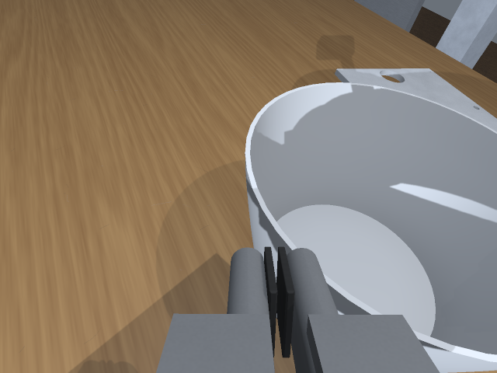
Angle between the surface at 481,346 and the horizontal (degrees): 76
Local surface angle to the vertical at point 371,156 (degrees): 14
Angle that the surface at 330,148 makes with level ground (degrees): 76
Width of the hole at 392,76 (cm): 4.5
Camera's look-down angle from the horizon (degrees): 45
